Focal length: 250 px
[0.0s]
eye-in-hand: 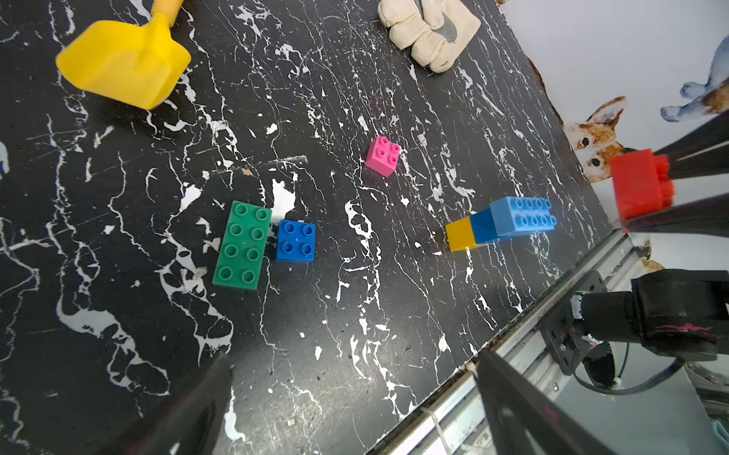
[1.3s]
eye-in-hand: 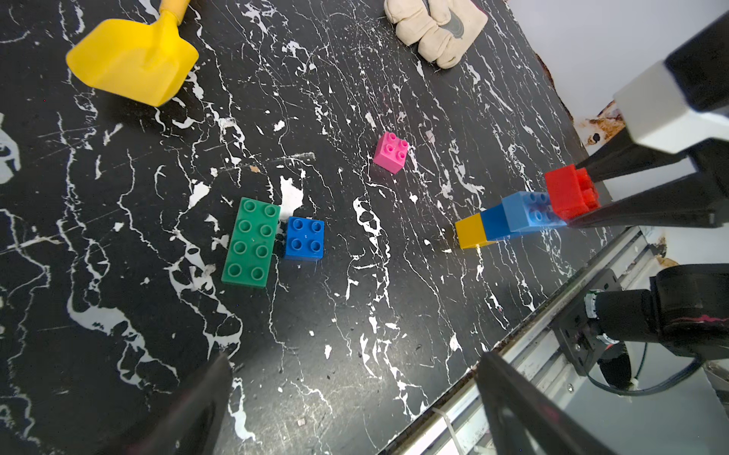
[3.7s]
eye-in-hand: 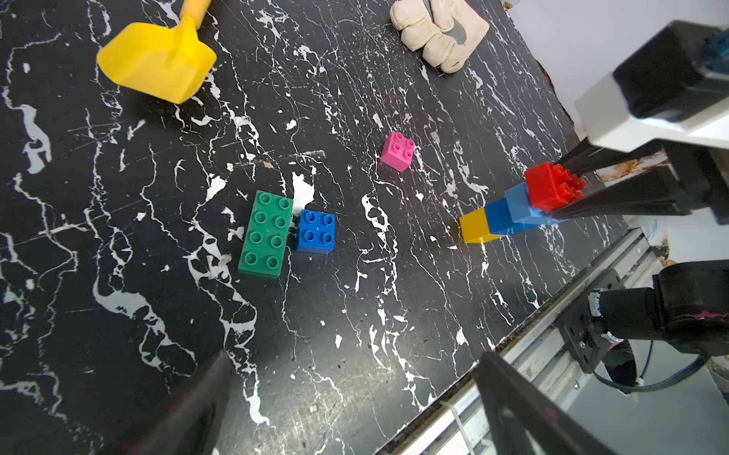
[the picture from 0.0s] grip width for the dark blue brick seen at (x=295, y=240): 1.2 inches
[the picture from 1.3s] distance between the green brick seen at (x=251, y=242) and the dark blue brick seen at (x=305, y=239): 1.7 inches
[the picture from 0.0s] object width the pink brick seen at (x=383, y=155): 1.4 inches
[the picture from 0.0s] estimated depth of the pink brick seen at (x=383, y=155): 11.1 inches
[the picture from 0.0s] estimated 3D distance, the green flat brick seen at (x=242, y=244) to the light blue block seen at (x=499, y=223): 9.1 inches
